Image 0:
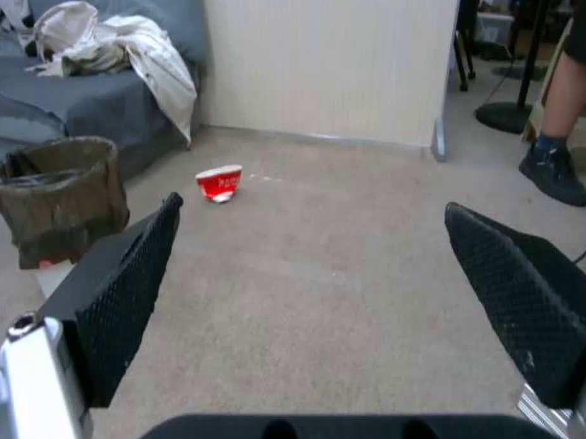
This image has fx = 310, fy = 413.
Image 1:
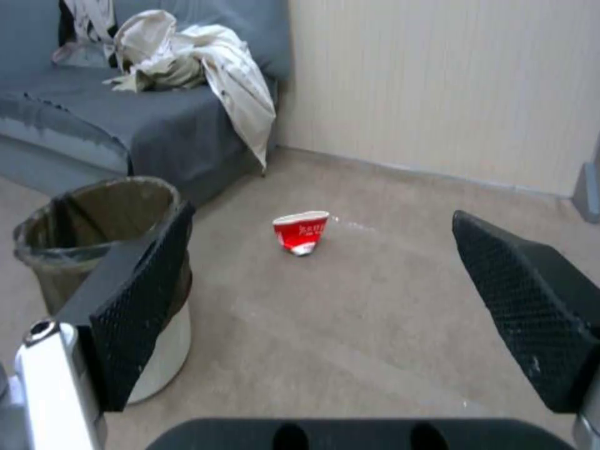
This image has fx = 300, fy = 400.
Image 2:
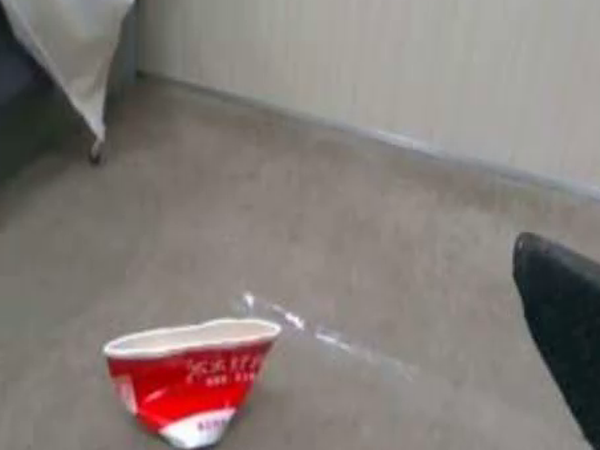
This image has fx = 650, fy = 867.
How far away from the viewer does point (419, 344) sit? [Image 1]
624 millimetres.

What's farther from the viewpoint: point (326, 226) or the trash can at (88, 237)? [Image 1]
Point (326, 226).

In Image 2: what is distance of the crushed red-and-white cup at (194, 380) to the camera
570 millimetres.

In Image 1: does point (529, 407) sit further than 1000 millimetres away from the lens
No.

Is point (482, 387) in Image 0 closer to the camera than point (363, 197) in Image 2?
Yes.

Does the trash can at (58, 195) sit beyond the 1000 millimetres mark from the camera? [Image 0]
No.

